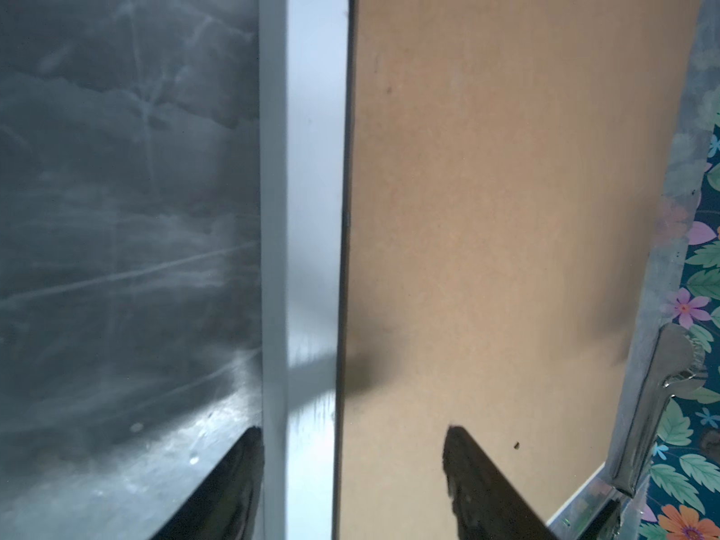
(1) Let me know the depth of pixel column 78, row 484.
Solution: ~8.7 cm
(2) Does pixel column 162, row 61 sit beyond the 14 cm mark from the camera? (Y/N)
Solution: N
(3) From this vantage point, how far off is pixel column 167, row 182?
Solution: ~8.8 cm
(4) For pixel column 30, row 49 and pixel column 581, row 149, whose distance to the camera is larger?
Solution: Pixel column 581, row 149
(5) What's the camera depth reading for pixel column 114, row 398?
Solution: ~8.9 cm
